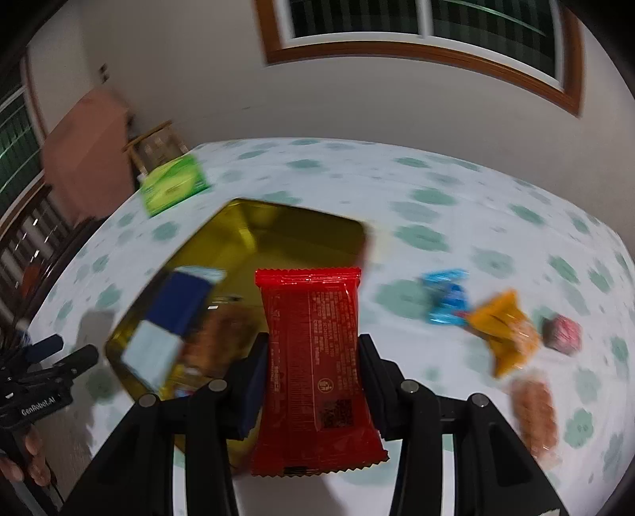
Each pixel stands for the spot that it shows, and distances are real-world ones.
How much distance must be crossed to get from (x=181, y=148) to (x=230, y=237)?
1612 mm

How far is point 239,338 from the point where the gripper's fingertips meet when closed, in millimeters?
90

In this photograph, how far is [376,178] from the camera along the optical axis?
0.362m

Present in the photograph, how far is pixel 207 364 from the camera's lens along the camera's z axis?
0.170m

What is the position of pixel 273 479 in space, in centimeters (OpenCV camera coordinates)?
(-2.9, 15.3, 13.3)

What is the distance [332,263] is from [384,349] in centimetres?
10.6

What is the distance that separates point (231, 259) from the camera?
0.282 metres

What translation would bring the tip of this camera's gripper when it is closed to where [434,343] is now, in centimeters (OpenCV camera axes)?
(10.5, 2.3, 5.8)

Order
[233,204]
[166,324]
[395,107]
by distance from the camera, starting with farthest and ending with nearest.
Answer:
[395,107]
[233,204]
[166,324]

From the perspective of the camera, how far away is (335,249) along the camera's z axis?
0.264 m

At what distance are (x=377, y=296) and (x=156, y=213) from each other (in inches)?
16.53

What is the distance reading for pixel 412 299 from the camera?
21.8 cm

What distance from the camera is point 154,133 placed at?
1.234m

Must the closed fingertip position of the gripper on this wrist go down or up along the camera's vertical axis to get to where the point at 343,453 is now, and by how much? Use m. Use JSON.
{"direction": "down", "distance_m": 0.035}

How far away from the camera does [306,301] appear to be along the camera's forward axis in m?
0.126

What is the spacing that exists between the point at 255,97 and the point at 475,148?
114.2 cm

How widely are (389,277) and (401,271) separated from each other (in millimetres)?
16

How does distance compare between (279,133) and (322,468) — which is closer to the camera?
(322,468)

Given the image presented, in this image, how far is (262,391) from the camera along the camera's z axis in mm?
92

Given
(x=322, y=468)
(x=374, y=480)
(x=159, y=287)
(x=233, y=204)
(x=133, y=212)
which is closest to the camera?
(x=322, y=468)

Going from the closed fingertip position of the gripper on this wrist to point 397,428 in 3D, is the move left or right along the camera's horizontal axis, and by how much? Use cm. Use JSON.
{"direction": "right", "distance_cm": 2.6}

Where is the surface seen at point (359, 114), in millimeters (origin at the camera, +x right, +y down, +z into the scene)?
(219, -748, 949)

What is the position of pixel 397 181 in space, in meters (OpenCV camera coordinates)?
(0.136, -0.149, 0.353)

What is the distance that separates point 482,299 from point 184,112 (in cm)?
187.4

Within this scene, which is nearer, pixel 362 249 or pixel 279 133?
pixel 362 249

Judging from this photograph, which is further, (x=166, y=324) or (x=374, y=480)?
(x=166, y=324)

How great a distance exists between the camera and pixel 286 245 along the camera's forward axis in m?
0.281
